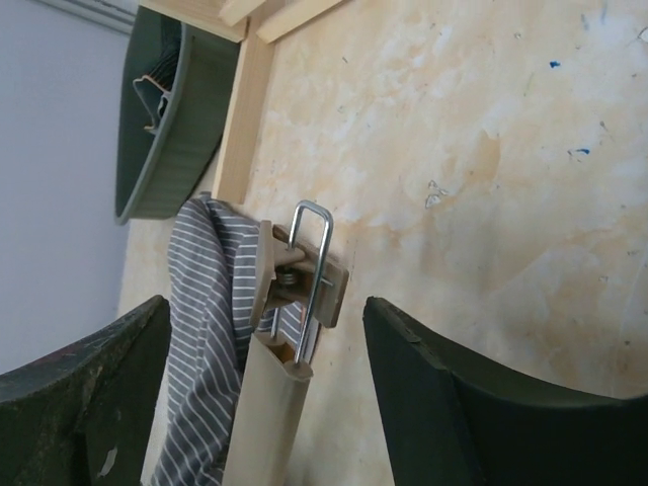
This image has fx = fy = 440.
Along the direction of approach, how far does the grey striped underwear lie ahead of the tips? Round it.
=> 14 centimetres.
Need the left-right offset of the grey striped underwear wrt the fingertips. Round it.
=> 5 centimetres to the left.
